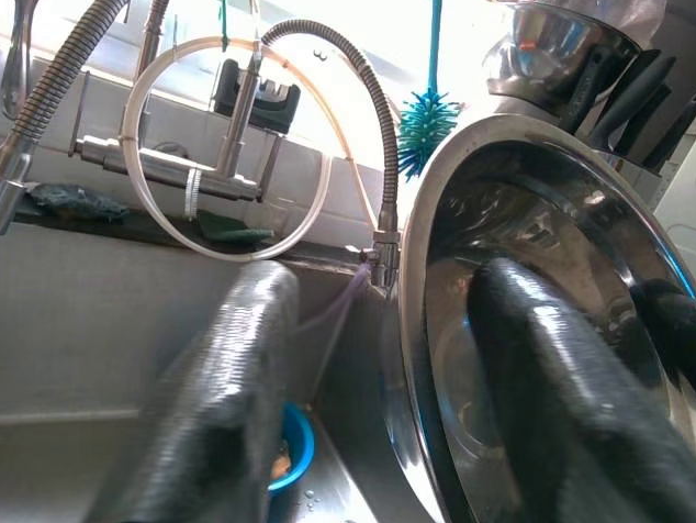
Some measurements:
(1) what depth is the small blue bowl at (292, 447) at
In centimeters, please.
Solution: 50.7
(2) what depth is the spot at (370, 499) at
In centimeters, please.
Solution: 49.4
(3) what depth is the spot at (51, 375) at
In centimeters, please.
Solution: 45.1
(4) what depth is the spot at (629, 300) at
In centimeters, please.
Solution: 16.5
